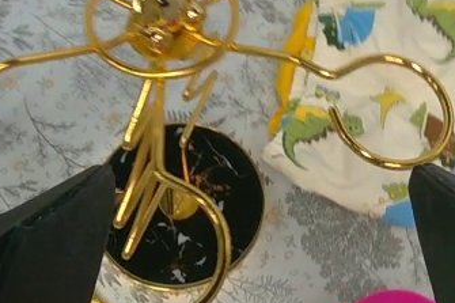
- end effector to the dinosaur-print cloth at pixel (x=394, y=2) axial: 35.7 cm
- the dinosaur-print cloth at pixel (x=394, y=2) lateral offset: 13.3 cm right
